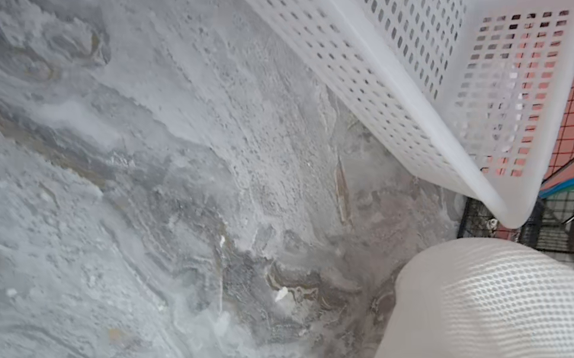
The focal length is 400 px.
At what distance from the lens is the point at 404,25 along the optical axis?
14.10 inches

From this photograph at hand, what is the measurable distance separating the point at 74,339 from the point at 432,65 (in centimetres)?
34.7

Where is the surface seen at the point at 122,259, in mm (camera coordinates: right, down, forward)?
(-90, 43, 229)

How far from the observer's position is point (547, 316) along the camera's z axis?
0.212 meters

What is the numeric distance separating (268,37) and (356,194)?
12.9 centimetres

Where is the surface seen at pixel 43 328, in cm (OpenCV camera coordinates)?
(-12.1, 7.2, 20.7)

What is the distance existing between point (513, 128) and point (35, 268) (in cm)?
34.8

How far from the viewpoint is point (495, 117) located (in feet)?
1.125

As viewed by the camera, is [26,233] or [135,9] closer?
[26,233]

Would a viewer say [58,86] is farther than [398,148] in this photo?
No

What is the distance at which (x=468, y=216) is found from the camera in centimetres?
43.2

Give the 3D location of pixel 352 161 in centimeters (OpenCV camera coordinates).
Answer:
(5.4, -1.1, 33.1)

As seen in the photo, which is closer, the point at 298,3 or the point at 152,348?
the point at 298,3

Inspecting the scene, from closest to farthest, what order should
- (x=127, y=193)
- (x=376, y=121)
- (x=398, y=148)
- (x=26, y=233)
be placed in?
(x=26, y=233) < (x=127, y=193) < (x=376, y=121) < (x=398, y=148)

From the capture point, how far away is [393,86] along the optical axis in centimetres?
20.6

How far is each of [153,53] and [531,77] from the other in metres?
0.306

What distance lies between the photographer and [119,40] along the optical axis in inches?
9.25

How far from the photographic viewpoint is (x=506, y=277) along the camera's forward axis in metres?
0.220

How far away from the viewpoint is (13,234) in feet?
0.668

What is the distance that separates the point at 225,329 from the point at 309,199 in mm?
108

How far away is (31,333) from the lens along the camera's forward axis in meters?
0.204

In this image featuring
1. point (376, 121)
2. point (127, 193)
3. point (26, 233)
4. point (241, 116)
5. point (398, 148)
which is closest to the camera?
point (26, 233)

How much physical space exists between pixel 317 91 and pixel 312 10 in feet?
0.347
